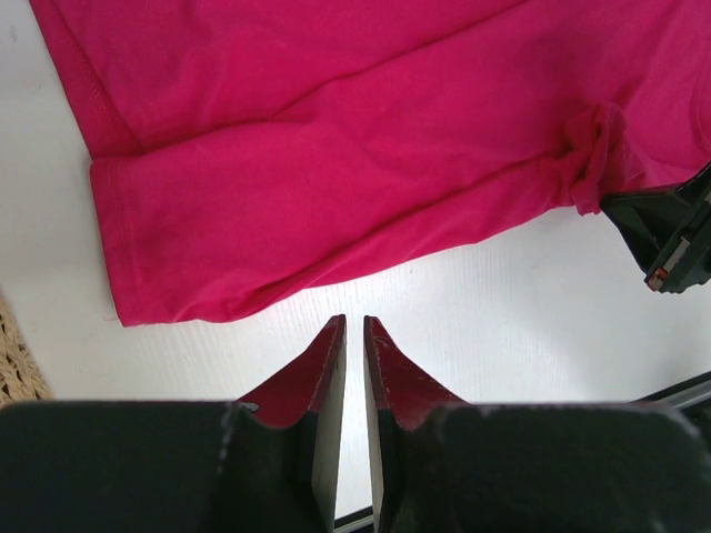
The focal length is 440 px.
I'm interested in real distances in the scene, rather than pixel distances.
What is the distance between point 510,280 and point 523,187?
0.297 ft

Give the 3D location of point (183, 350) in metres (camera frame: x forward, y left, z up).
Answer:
(0.331, 0.133, -0.059)

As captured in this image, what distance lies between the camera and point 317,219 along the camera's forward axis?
0.318 m

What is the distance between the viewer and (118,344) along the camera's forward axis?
1.028ft

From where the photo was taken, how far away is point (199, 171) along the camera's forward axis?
27.6cm

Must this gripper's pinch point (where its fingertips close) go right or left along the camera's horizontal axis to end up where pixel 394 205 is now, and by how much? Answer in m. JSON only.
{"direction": "right", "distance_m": 0.030}

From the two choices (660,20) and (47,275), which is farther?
(660,20)

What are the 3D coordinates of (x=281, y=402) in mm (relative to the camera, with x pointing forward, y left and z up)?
(77, 14, -23)

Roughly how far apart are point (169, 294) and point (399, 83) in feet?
0.709

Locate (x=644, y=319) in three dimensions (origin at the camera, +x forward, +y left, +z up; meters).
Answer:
(0.491, -0.326, -0.052)

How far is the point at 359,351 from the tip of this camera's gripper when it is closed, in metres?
0.239

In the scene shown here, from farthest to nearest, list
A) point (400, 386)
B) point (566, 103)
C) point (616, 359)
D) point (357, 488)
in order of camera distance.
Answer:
point (616, 359) → point (357, 488) → point (566, 103) → point (400, 386)

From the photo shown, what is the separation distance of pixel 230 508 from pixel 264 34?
0.950ft

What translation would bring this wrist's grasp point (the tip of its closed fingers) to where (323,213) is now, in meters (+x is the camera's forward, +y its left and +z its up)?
(0.168, 0.023, 0.061)

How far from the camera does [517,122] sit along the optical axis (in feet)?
1.130

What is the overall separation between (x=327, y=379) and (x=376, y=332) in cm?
3.5

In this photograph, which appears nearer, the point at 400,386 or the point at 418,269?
the point at 400,386

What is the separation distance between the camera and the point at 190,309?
30.7 cm

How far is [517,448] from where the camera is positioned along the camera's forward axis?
0.100ft

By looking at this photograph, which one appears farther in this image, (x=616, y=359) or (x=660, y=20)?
(x=616, y=359)

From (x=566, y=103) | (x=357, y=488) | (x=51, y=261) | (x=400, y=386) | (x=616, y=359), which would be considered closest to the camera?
(x=400, y=386)

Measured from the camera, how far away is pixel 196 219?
288 mm

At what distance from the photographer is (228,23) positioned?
0.856ft

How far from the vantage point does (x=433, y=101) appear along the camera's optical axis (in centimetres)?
31.7

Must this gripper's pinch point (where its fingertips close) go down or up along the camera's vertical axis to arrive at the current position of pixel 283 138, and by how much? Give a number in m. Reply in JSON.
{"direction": "up", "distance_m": 0.106}

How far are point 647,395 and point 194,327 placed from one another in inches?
21.69

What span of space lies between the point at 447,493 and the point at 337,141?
0.287 m
